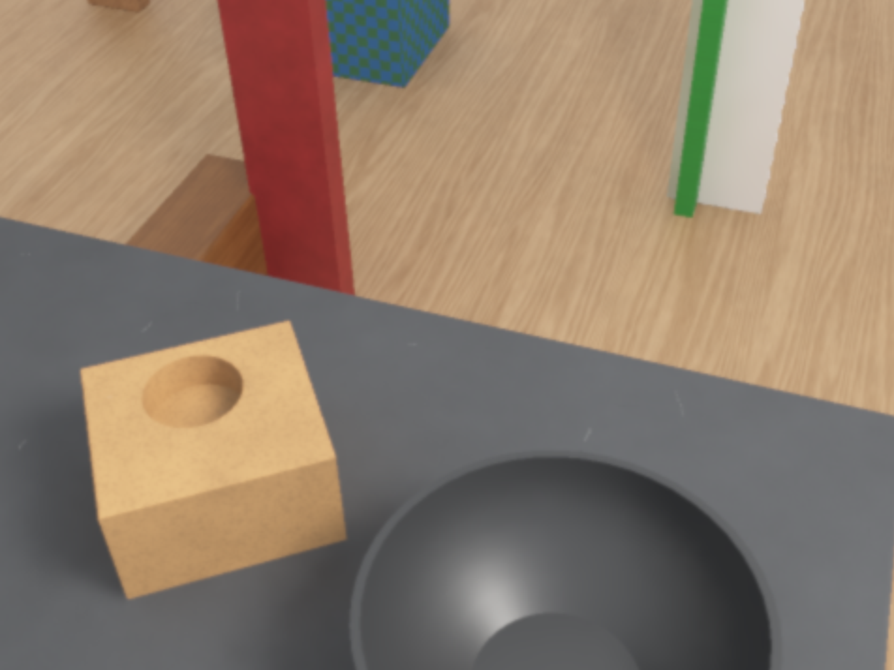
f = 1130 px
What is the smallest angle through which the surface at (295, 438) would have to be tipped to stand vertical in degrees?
90
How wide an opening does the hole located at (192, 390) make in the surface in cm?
3.5
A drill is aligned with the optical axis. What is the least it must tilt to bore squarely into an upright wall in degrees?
43
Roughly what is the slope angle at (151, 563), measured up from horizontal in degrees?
90
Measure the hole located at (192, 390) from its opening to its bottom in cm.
1.5
